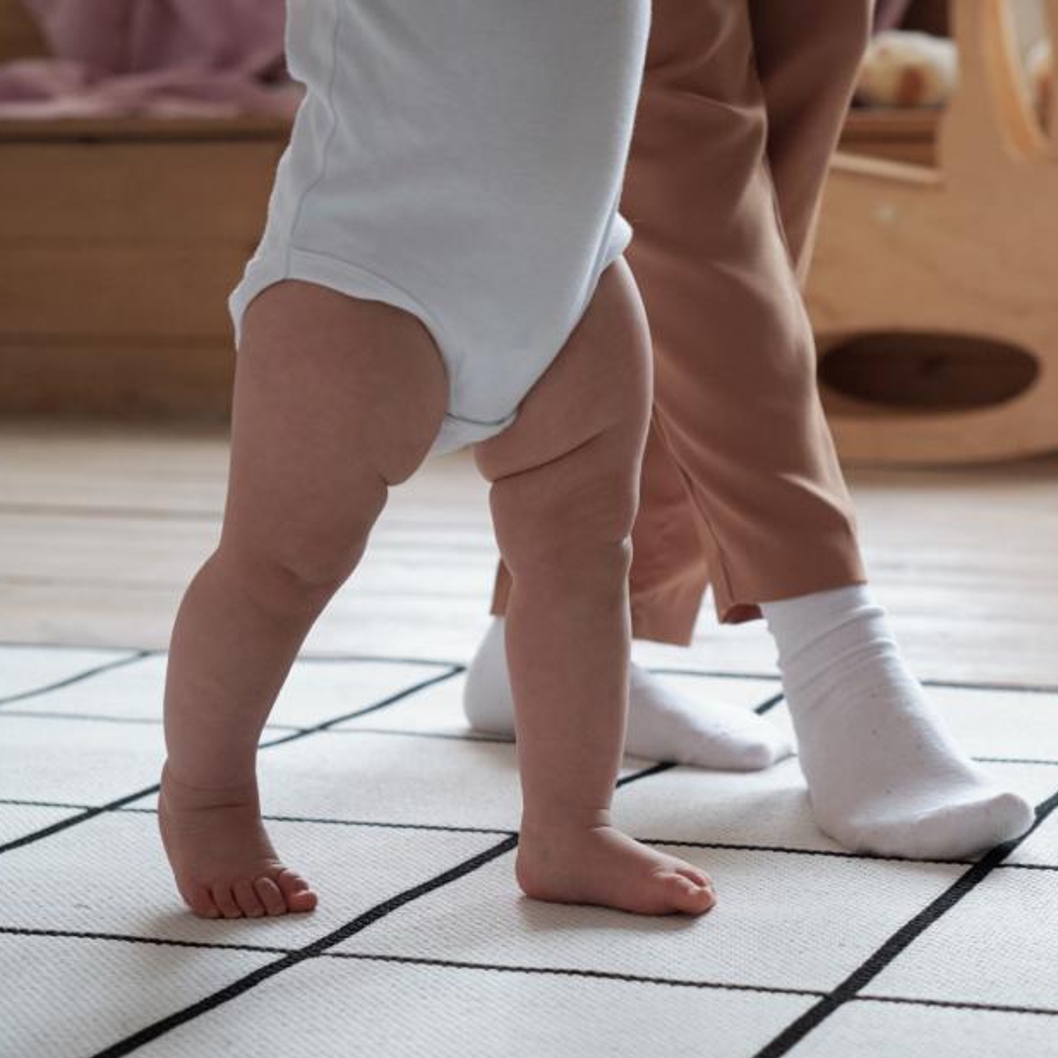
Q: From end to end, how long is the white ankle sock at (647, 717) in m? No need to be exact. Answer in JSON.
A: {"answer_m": 0.2}
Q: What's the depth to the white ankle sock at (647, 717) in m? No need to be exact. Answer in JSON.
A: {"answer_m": 2.1}
